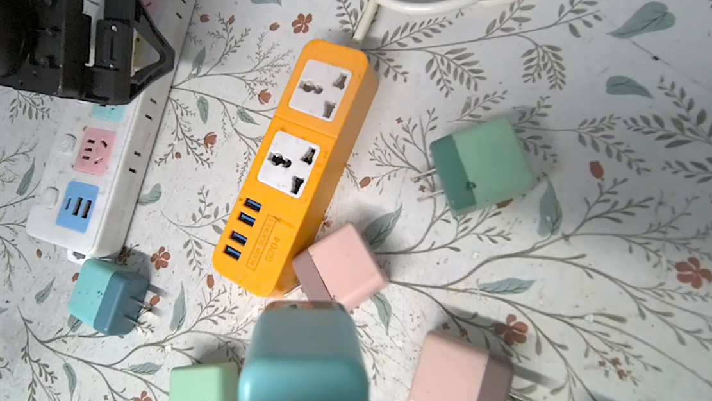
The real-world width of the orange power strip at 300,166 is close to 0.056 meters.
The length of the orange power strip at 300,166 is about 0.158 meters.
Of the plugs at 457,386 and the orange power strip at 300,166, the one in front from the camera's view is the plugs.
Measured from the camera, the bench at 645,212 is 0.231 meters away.
